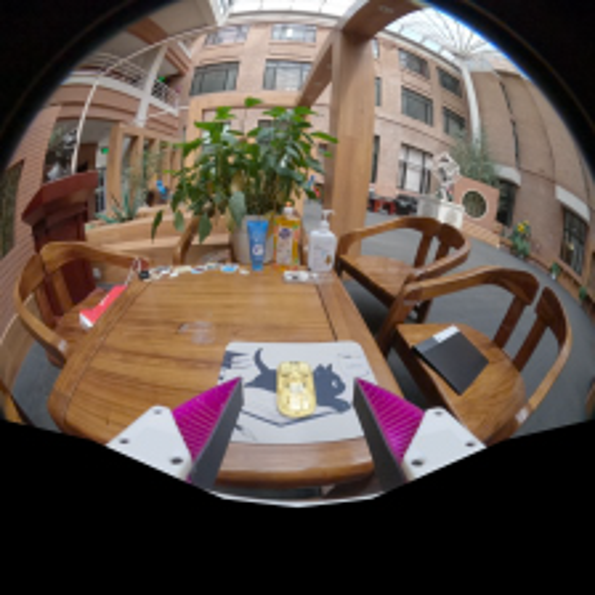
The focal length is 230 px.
Q: Is distance camera to the spot at pixel 258,460 smaller than 40 centimetres?
A: Yep.
Q: is the spot at pixel 351,471 more distant from the lens than the spot at pixel 171,434
A: Yep.
Q: Not the pixel distance, the real one: how far is the spot at pixel 258,460 from the spot at pixel 203,205, in centimeters? A rough figure will do.
A: 117
